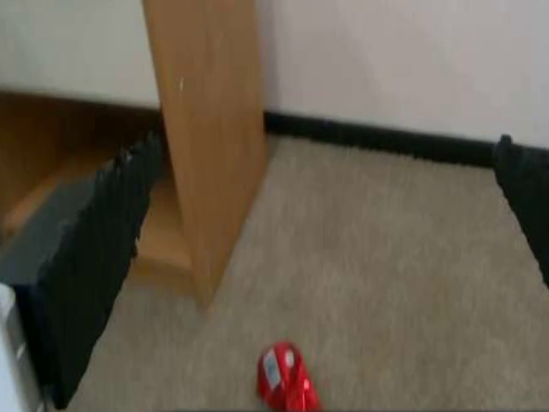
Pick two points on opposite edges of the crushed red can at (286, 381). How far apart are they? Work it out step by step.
Actual span ≈ 6.9 cm
Endpoints: (257, 393), (307, 373)
Span in pixels = √((307 - 257)² + (393 - 373)²) = 54 px
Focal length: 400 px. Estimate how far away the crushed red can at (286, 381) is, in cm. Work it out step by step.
Depth = focal length × actual span / span in pixels = 400 × 6.9 / 54 = 51.1 cm
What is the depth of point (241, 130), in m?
0.714
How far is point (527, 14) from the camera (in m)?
0.688
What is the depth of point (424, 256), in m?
0.699
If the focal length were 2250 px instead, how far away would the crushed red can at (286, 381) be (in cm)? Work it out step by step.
Depth = focal length × actual span / span in pixels = 2250 × 6.9 / 54 = 287.5 cm
